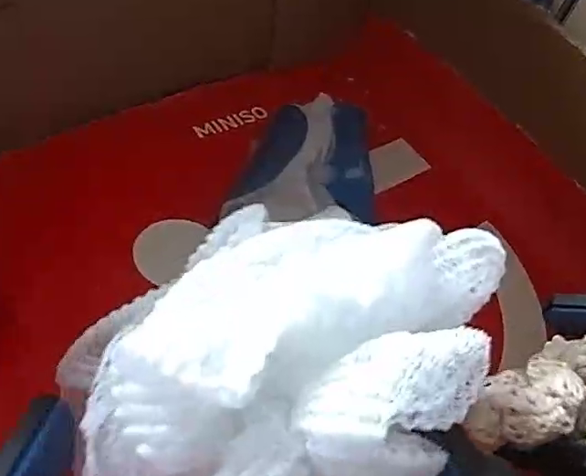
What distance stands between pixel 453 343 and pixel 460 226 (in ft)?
0.476

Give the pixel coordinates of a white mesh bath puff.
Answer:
(282, 400)

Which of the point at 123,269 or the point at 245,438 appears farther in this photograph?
the point at 123,269

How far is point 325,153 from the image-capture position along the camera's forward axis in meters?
0.206

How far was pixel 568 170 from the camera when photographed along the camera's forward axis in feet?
0.724

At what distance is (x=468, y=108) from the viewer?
0.250 metres

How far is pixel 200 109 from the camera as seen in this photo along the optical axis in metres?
0.239

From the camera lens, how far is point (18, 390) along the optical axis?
14.8 cm

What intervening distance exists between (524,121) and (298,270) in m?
0.175

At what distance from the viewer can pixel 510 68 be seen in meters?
0.226

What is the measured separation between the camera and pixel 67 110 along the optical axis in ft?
0.685

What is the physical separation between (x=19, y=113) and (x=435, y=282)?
0.171 metres

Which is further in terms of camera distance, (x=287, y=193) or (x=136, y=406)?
(x=287, y=193)

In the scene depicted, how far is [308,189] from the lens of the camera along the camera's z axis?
0.636 feet

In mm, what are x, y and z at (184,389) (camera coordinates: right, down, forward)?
(-17, 25, 88)

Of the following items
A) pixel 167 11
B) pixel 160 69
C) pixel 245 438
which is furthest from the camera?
pixel 160 69

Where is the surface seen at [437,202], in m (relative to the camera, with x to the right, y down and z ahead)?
(0.062, -0.015, 0.236)

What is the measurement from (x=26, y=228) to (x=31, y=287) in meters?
0.025
